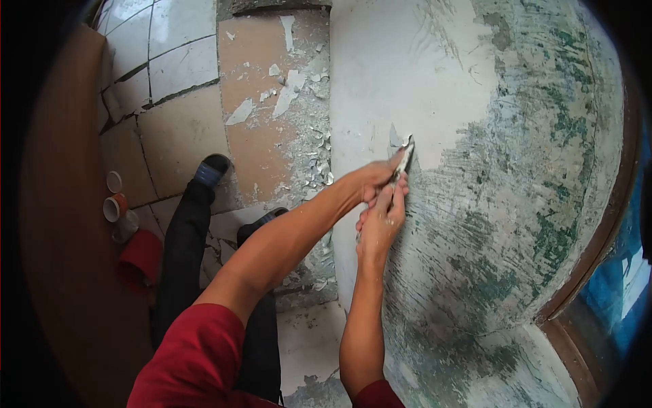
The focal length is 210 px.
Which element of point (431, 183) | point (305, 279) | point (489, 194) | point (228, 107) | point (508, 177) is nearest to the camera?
point (508, 177)

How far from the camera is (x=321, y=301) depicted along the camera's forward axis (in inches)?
52.83

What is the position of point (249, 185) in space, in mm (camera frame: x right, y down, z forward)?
(-368, -107, 817)

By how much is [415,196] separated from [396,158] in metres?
0.084

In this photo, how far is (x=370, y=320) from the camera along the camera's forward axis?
0.293m

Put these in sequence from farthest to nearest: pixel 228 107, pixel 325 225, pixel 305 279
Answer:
pixel 305 279 → pixel 228 107 → pixel 325 225

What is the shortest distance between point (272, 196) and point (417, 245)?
0.661m

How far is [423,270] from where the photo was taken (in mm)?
397

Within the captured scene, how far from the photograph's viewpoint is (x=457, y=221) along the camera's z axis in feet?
0.947

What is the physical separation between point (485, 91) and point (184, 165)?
0.927 meters

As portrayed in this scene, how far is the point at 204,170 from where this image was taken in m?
0.671

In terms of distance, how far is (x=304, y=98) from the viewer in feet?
2.284

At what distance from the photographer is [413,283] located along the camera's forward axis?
43.8cm

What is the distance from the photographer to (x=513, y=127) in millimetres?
160

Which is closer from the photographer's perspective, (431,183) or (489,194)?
(489,194)

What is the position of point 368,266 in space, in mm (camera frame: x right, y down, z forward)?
(45, 80, 292)

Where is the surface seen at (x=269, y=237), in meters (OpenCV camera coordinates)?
(-0.085, 0.033, 0.248)

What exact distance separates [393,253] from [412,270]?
0.080 meters

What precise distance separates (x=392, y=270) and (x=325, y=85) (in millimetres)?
686

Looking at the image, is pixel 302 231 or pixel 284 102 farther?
pixel 284 102

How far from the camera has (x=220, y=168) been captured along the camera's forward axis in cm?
70.8

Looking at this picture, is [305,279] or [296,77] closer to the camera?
[296,77]

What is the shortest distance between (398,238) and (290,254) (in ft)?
0.953
